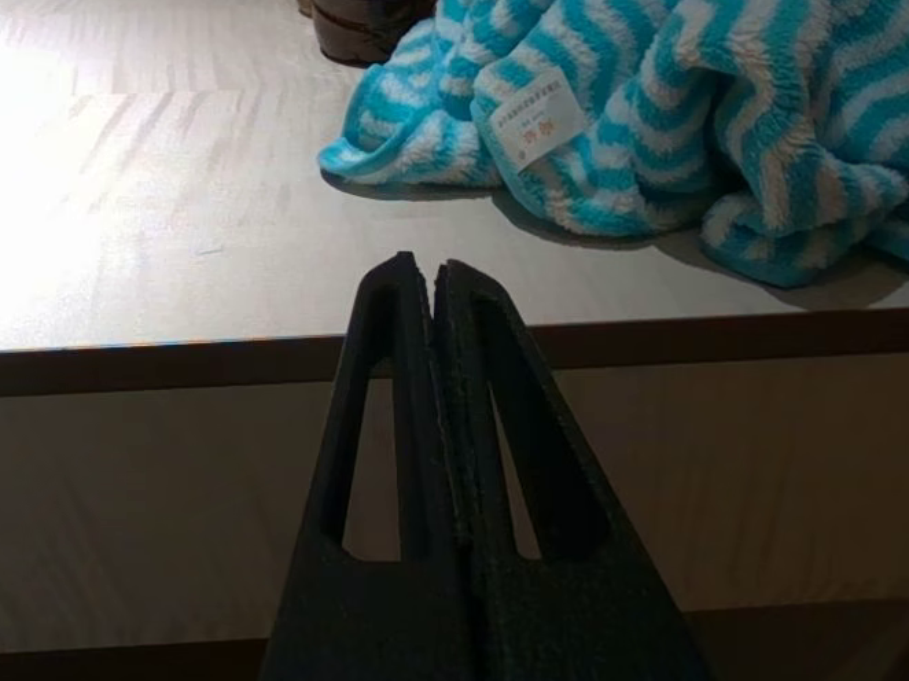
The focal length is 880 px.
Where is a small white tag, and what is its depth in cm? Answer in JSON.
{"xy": [540, 125], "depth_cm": 31.0}
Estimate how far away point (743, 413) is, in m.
0.321
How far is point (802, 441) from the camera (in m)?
0.331
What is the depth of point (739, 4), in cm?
27.0
